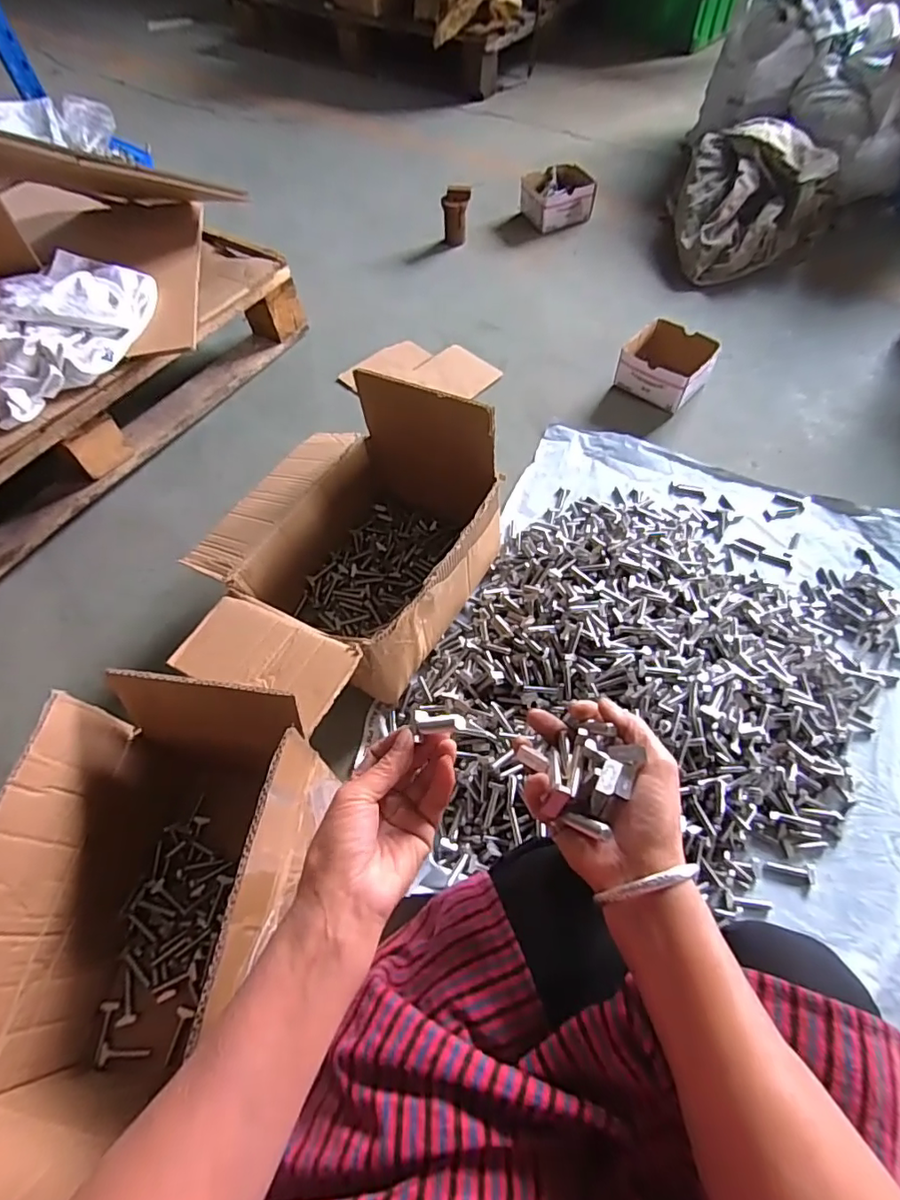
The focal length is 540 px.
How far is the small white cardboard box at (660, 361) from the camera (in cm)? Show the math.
Endpoints: (623, 345), (704, 383)
True span ≈ 18.2 cm
Span in pixels = √((704 - 623)² + (383 - 345)²) = 89 px
Depth = focal length · true span / span in pixels = 540 · 18.2 / 89 = 110.4 cm
